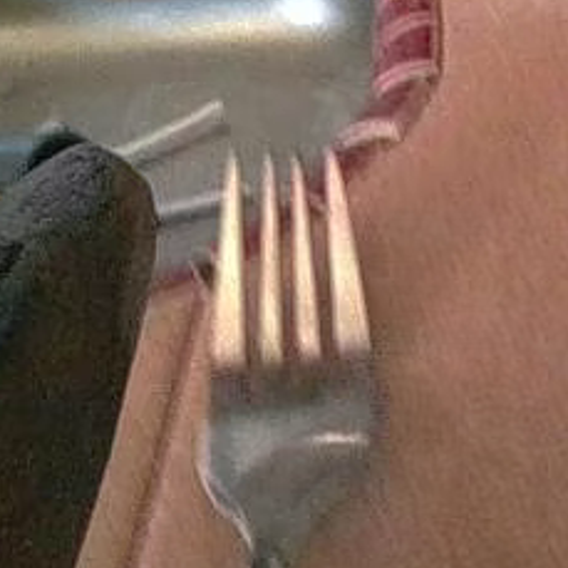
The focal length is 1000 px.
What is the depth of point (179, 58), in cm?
47.8
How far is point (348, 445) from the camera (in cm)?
13.2
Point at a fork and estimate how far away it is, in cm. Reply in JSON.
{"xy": [286, 435], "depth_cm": 13.4}
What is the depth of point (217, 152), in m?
0.432
